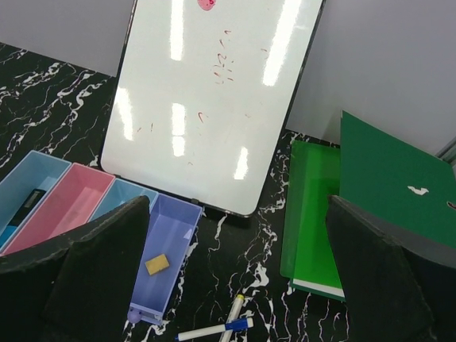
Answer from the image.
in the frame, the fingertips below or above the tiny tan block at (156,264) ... above
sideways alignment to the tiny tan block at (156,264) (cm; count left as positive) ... +12.4
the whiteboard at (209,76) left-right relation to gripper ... left
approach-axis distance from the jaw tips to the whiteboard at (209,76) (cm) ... 36.2
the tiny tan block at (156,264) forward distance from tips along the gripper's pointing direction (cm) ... 10.8
